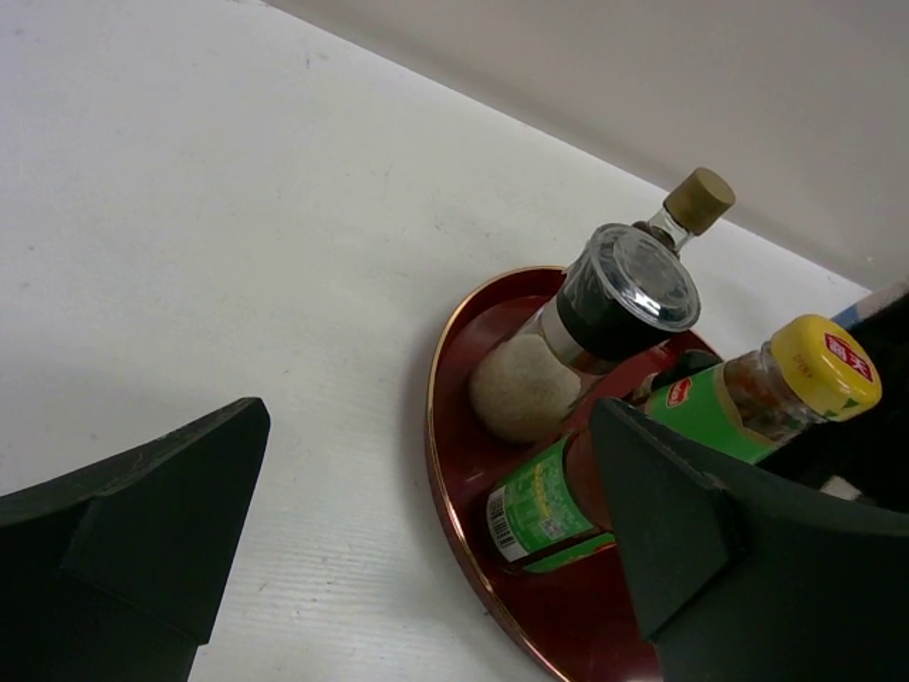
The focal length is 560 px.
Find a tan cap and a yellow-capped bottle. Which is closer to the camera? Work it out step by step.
Tan cap: at (696, 205), depth ≈ 29.8 cm
Yellow-capped bottle: at (746, 405), depth ≈ 17.4 cm
Compare the depths: 17.4 < 29.8
Closer to the camera: yellow-capped bottle
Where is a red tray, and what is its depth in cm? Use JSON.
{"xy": [570, 617], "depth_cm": 29.3}
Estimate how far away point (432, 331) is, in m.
0.365
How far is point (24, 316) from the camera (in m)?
0.259
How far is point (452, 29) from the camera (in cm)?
53.3
